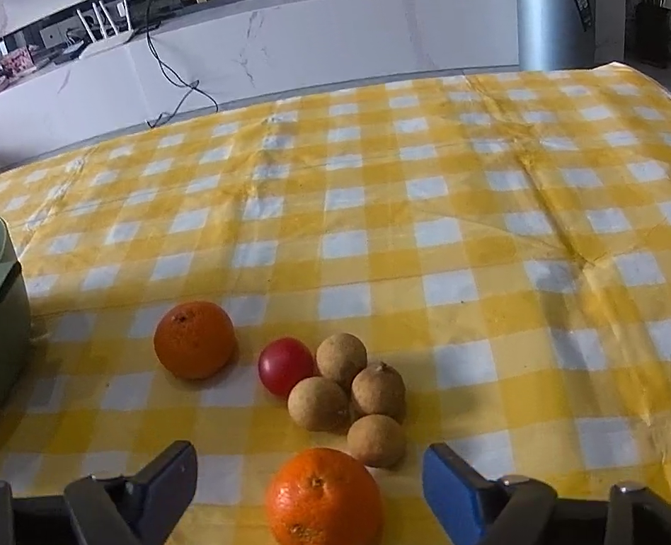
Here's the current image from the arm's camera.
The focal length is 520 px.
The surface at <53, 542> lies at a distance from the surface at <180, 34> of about 1.783 m.
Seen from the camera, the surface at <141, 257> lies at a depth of 0.389 m.
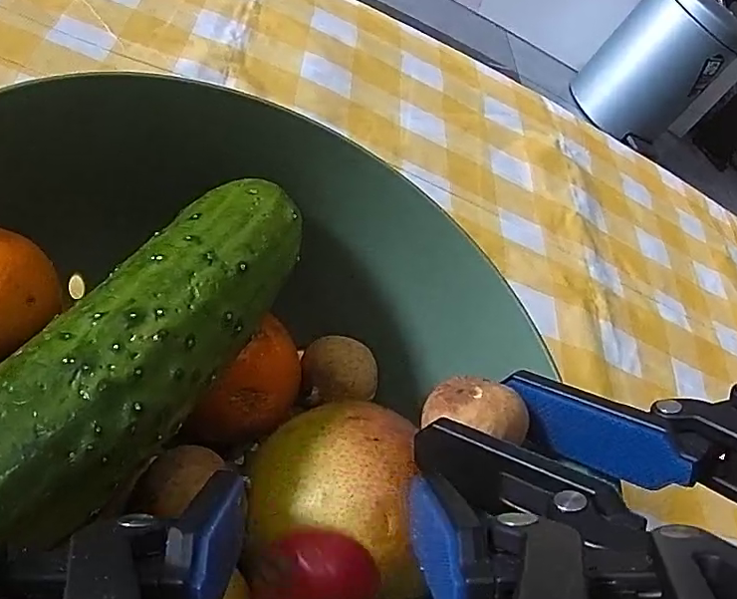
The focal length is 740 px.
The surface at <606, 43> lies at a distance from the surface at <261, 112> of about 1.624 m.
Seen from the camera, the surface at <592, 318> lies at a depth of 0.392 m.
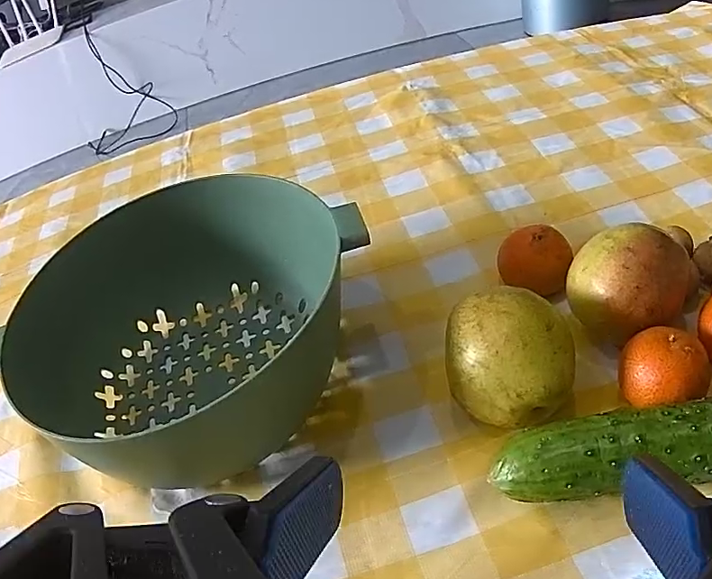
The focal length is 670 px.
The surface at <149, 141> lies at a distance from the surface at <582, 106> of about 1.381 m.
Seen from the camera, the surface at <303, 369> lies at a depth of 0.306 m.
